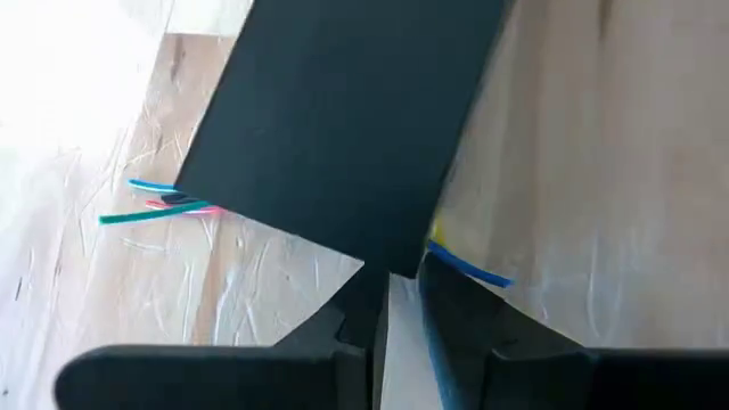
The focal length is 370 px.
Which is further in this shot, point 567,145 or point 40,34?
point 40,34

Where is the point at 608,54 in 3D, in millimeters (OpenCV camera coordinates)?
(77, -49, 116)

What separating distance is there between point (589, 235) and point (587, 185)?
0.015 m

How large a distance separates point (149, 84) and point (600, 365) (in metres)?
0.162

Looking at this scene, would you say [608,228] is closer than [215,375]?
No

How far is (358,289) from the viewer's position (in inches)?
3.13

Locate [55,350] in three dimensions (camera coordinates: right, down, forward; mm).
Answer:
(-109, 50, 127)

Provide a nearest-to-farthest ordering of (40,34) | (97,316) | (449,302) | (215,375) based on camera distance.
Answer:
(215,375) < (449,302) < (97,316) < (40,34)

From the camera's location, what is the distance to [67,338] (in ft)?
0.418

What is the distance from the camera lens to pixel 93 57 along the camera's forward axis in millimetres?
147

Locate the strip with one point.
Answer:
(460,264)

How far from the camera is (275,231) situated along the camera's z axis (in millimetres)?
123

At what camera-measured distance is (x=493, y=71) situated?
4.76 inches

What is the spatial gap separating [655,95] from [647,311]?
65 mm

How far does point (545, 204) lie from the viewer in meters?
0.111

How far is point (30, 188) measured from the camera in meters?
0.141

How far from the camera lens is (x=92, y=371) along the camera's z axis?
35 millimetres
